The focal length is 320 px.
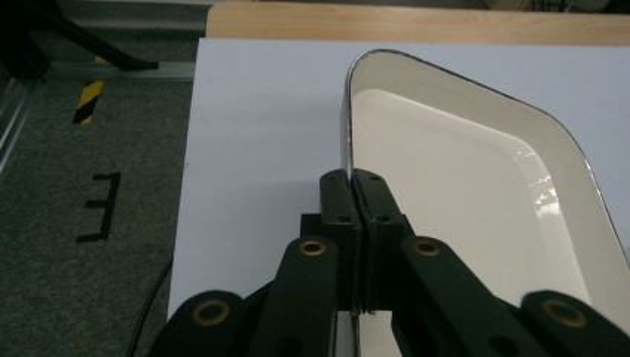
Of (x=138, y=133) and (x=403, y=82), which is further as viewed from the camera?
(x=138, y=133)

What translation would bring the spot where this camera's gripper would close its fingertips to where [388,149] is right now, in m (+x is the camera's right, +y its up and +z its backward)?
(0.036, 0.026, -0.088)

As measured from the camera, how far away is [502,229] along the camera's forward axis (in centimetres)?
19.0

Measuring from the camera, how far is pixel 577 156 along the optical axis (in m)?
0.208

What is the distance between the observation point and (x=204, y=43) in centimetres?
25.7

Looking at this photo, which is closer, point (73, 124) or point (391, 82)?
point (391, 82)

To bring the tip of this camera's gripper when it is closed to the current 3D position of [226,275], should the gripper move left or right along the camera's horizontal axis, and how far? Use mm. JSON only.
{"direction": "left", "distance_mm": 54}

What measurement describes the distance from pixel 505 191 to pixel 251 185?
160 mm

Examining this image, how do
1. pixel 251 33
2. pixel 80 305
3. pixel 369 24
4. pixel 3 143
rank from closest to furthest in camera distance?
pixel 251 33, pixel 369 24, pixel 80 305, pixel 3 143

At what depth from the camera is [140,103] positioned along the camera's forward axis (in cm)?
104.8

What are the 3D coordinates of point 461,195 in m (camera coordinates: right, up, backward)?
(0.089, -0.010, -0.197)

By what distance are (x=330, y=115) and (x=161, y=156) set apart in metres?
0.856

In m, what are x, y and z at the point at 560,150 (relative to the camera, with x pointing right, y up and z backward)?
(0.165, 0.019, -0.215)

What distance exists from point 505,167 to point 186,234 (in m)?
0.205

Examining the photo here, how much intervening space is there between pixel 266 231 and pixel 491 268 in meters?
0.124

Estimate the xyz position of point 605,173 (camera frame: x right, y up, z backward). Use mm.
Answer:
(207, 4, -229)

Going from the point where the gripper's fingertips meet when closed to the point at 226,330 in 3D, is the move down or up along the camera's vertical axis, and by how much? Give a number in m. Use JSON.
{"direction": "down", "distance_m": 0.017}

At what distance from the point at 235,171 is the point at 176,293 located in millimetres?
75

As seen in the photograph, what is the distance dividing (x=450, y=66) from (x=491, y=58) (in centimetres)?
4.5

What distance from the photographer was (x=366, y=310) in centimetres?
8.4

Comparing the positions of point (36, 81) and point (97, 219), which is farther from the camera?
point (36, 81)

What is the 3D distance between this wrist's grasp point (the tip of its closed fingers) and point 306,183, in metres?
0.085

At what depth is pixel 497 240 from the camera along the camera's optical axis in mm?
185

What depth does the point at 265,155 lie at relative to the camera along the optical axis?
0.673 ft

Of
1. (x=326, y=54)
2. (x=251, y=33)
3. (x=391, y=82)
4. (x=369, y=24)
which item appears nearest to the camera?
(x=391, y=82)

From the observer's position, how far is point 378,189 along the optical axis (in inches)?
3.89

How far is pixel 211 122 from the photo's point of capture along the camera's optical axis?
0.706 ft
